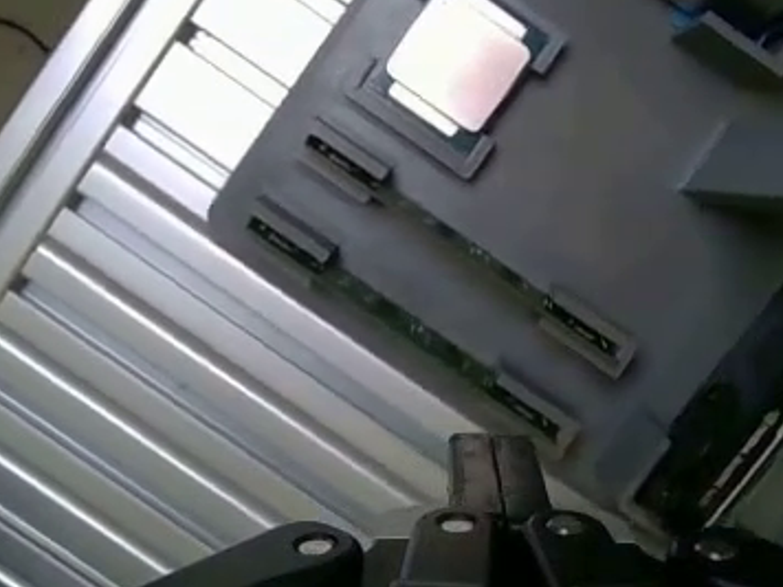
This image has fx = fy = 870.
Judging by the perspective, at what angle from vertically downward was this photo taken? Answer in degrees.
8°
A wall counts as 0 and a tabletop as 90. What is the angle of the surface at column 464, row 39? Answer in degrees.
89°
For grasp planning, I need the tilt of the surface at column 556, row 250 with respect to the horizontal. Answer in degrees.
0°
